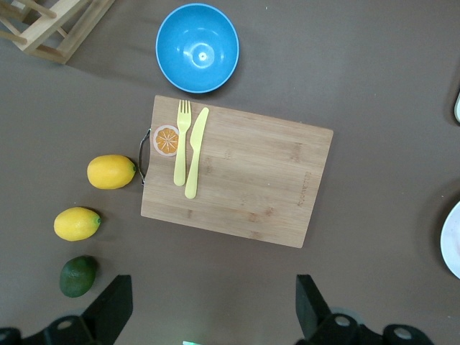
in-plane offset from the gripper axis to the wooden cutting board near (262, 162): 6.6 cm to the right, then 5.6 cm up.
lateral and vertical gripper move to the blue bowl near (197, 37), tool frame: 5.0 cm to the left, then 27.0 cm up.
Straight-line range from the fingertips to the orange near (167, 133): 38.9 cm.
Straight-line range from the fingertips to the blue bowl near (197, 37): 43.4 cm.
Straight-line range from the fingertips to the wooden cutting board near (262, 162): 37.0 cm.
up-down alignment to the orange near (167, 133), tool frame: 10.9 cm up.
